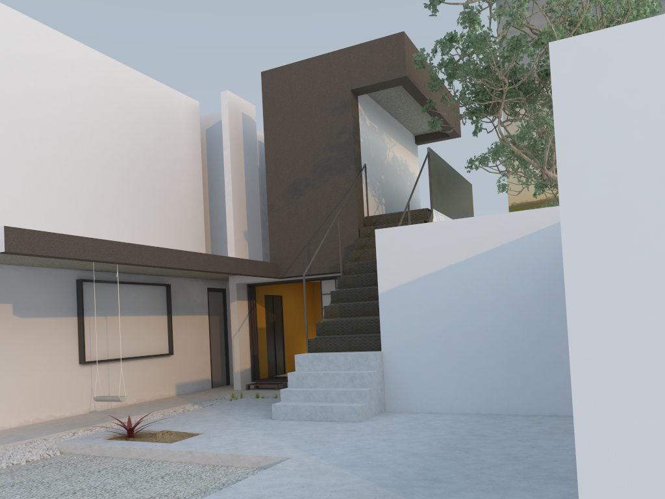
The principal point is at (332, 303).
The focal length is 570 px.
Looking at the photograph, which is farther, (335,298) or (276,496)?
(335,298)

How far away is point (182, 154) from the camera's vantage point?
11065mm

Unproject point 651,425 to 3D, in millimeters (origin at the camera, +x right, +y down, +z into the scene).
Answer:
(1251, 476, 2247)

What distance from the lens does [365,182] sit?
996cm

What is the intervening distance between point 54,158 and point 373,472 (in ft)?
23.0

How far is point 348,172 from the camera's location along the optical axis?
9631mm

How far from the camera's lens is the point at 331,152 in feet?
32.1

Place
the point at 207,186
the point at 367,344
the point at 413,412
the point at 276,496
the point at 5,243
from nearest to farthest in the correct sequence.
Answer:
the point at 276,496 < the point at 5,243 < the point at 413,412 < the point at 367,344 < the point at 207,186

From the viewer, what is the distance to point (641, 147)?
2.27 m

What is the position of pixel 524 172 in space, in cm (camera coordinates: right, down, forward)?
(507, -346, 1515)

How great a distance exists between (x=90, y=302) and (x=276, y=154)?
13.3 feet

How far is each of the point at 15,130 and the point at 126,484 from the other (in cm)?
576

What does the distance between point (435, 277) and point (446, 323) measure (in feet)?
1.83

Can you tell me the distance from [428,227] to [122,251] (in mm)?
3715

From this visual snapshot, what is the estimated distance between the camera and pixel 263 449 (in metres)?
5.21

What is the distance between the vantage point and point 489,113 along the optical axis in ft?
28.2

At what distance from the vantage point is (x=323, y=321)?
8143mm

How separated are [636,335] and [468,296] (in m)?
4.33

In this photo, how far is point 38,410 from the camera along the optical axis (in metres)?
8.01

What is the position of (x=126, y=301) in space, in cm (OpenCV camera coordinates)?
(-343, -3, 955)

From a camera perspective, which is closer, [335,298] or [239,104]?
[335,298]

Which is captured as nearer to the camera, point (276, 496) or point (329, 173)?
point (276, 496)

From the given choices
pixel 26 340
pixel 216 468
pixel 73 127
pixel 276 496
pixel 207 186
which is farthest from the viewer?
pixel 207 186
